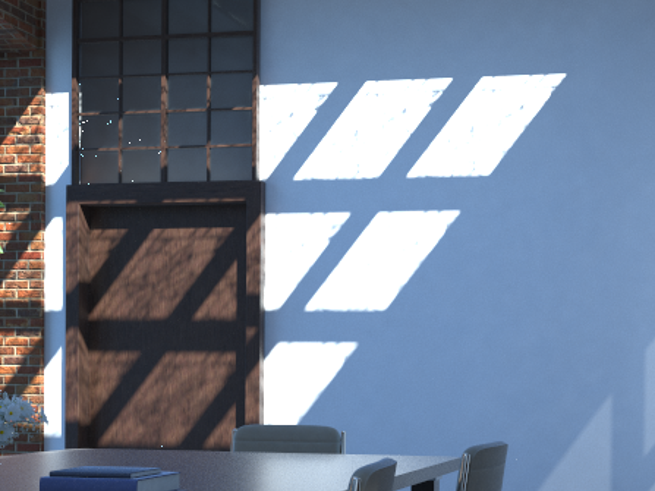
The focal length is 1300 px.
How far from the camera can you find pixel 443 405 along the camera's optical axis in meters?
8.30

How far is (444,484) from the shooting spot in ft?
27.1

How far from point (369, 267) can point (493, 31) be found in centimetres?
170

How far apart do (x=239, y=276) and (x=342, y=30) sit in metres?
1.76

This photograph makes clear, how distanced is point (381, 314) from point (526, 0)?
7.22 feet

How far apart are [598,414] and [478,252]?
50.7 inches

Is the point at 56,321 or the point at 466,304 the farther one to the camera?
the point at 56,321

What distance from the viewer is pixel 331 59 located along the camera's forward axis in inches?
345

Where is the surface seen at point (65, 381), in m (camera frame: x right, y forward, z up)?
(-1.78, 9.03, -0.94)

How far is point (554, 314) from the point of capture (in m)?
8.14

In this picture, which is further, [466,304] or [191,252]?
[191,252]

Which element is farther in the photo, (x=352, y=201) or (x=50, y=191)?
(x=50, y=191)

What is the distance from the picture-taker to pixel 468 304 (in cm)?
832

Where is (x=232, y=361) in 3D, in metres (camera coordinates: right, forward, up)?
(-0.64, 8.83, -0.78)

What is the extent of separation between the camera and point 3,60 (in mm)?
9431

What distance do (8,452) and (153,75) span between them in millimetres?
2766

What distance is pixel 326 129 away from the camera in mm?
8726

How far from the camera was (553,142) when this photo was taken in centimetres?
826

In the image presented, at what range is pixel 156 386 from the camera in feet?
29.5

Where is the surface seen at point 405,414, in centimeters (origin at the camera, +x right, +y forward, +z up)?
(50, 838, -109)

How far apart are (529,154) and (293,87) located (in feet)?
5.43
